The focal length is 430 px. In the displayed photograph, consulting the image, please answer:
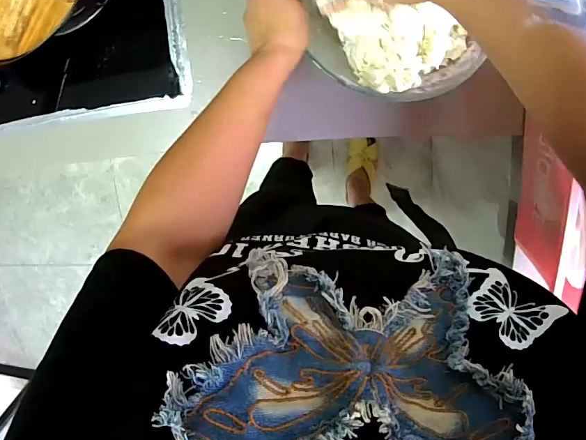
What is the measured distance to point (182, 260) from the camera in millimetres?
329

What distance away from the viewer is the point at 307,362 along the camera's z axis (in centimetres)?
20.2

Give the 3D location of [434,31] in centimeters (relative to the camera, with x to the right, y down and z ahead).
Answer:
(16.1, -20.7, 42.6)

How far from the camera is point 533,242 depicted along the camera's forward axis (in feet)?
1.806

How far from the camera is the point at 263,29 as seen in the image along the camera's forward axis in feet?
1.351

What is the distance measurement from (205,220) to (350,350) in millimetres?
192

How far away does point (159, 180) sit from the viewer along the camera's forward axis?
33.9 centimetres

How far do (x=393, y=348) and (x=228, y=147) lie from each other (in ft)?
0.751

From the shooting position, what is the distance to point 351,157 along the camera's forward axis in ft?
4.409

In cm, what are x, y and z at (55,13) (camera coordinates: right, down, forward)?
(-28.0, -25.4, 41.6)

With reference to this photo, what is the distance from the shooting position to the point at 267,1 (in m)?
0.408

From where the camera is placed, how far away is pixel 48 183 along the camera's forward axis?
149.0cm

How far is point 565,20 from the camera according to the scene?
0.452m

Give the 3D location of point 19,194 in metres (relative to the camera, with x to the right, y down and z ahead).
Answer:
(-1.124, -0.111, 1.509)
